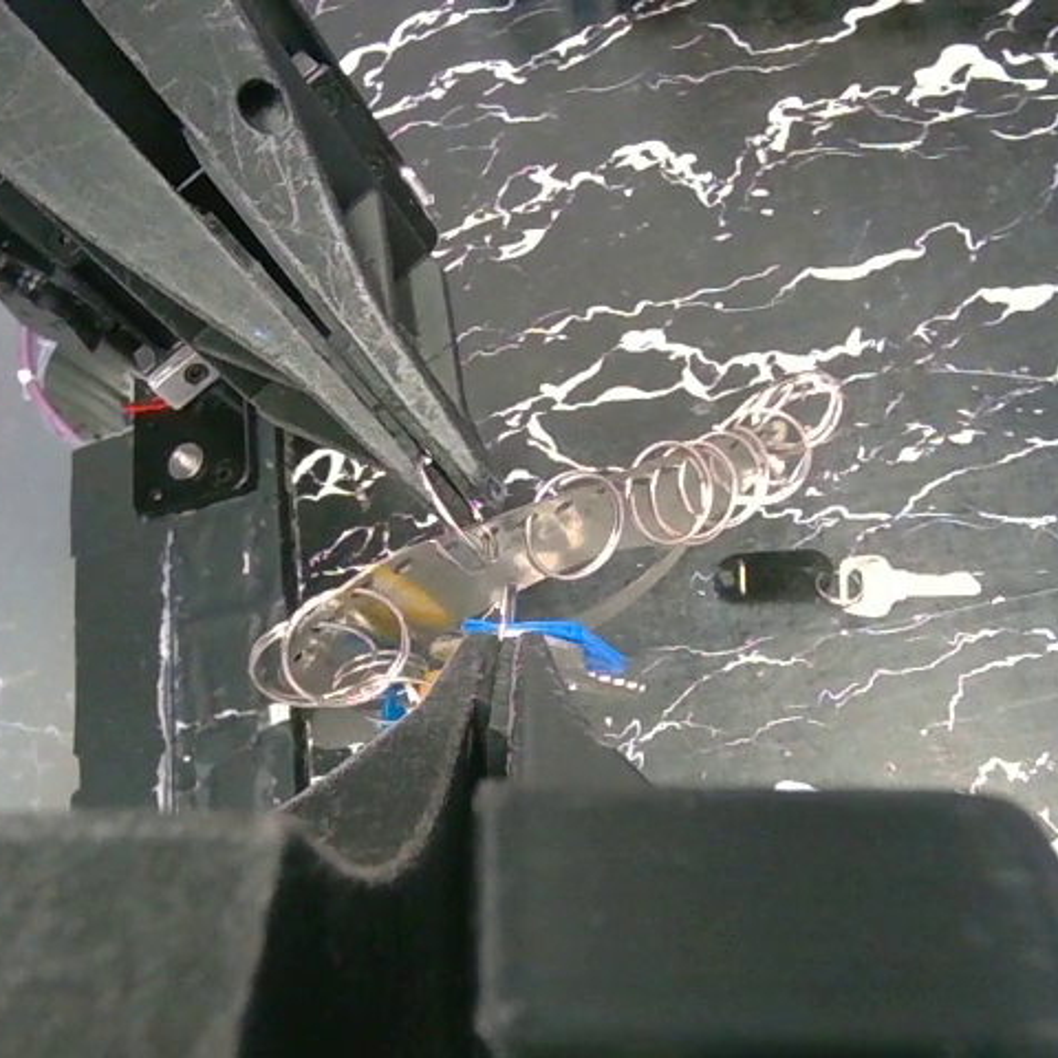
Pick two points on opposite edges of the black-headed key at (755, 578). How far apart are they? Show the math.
Actual span ≈ 4.9 cm
Edges: (712, 580), (833, 575)
Span in the image = √((833 − 712)² + (580 − 575)²) = 121 px
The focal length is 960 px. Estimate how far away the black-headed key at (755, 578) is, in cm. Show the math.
Distance from the camera = focal length × actual span ÷ span in the image = 960 × 4.9 ÷ 121 = 38.9 cm
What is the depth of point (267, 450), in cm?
49.2
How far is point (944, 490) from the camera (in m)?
0.387
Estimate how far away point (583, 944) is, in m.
0.031
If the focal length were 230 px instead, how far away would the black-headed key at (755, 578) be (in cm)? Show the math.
Distance from the camera = focal length × actual span ÷ span in the image = 230 × 4.9 ÷ 121 = 9.3 cm
